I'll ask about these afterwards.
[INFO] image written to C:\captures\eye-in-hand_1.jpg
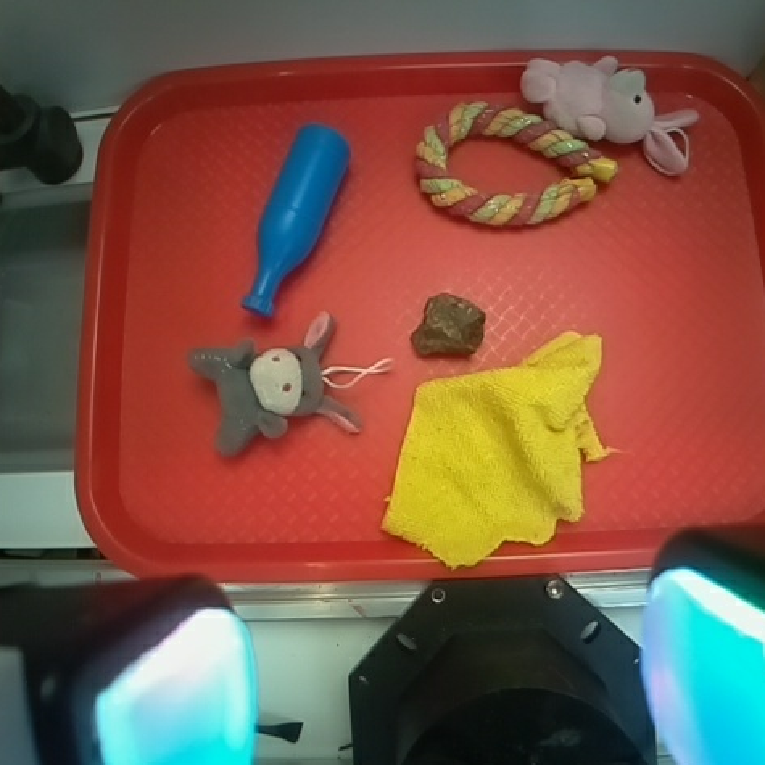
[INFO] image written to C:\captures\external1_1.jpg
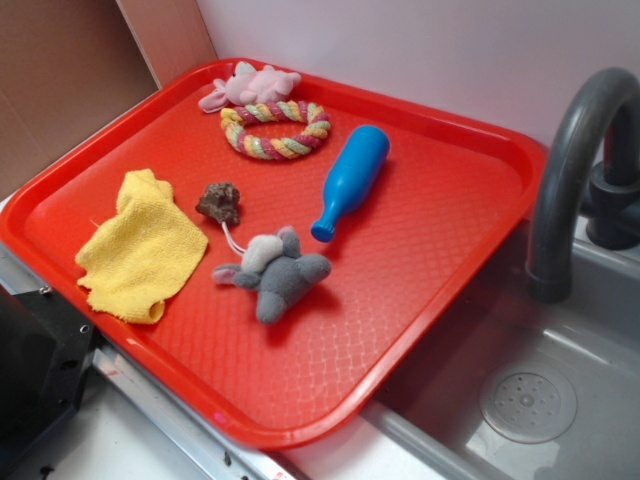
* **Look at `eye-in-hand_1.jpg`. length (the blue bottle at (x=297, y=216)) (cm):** 10.5
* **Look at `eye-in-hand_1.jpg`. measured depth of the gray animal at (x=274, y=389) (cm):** 24.9
